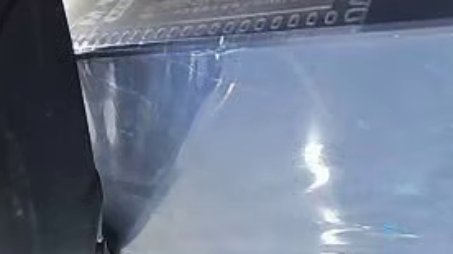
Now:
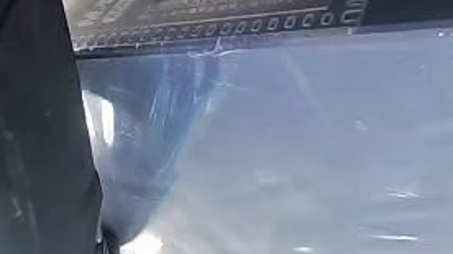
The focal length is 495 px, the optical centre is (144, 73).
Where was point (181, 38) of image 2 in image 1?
moved
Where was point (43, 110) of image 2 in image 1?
on the gripper
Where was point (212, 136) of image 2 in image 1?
moved
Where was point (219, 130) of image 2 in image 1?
moved
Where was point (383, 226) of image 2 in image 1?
moved
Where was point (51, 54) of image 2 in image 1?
on the gripper
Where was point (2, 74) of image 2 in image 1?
on the gripper
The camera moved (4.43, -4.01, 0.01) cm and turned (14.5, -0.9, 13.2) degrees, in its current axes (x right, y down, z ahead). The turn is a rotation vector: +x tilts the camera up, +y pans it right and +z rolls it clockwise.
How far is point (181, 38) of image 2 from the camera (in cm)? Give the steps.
Match in image 1: it moved, so can't triangulate
Estimated depth ≈ 8.4 cm
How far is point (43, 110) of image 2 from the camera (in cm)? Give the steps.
Match in image 1: it moves with the camera, so can't triangulate
Estimated depth ≈ 6.3 cm
